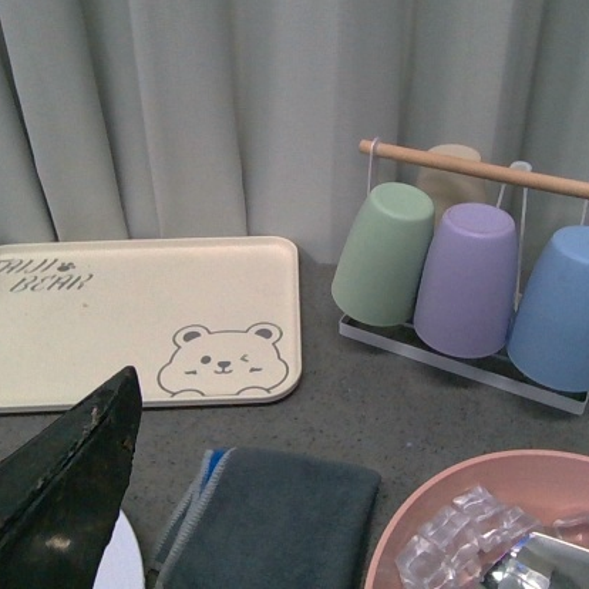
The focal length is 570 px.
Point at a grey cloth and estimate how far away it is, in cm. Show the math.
Pixel: (272, 511)
Edge pixels: (170, 517), (372, 517)
Apparent size = 372 - 170 = 202 px
Real size ≈ 13.5 cm
Distance = focal length · real size / apparent size = 570 · 13.5 / 202 = 38.1 cm
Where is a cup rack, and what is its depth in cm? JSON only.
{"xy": [471, 168], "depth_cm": 48.6}
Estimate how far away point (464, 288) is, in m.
0.420
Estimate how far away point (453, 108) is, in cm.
59.3
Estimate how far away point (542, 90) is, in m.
0.607
